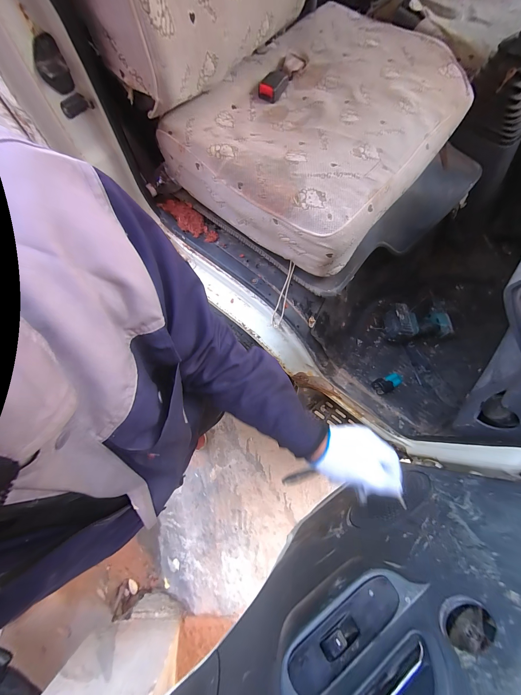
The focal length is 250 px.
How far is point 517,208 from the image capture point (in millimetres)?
954

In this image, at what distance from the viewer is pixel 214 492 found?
126.7 cm

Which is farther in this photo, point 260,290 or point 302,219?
point 260,290

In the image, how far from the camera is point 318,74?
63.0cm

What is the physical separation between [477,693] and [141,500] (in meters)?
0.344

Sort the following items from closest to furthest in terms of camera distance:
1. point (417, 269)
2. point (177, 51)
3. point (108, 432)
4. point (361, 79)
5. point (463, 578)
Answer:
point (108, 432)
point (463, 578)
point (177, 51)
point (361, 79)
point (417, 269)

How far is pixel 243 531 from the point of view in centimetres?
117.0

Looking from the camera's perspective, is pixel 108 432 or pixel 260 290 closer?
pixel 108 432

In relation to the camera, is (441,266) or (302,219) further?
(441,266)

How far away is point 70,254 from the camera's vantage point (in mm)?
166

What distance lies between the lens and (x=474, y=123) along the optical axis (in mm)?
649

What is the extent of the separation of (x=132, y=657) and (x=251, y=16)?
1816 millimetres

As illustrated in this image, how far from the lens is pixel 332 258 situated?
51.8cm

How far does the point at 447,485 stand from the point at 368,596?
0.252 m

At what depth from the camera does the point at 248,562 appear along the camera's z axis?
1.130 meters

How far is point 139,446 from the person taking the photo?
0.230 m

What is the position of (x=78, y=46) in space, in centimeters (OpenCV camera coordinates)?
(-31.4, -51.9, 43.6)

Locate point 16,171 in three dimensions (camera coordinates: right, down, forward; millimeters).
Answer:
(-140, -101, 145)

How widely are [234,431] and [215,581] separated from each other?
2.030 feet

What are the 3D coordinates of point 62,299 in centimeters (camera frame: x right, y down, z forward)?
(-12.9, -3.1, 16.4)

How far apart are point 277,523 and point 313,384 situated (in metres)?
0.786

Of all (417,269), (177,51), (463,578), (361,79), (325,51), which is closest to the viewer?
(463,578)

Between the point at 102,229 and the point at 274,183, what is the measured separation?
1.330 ft
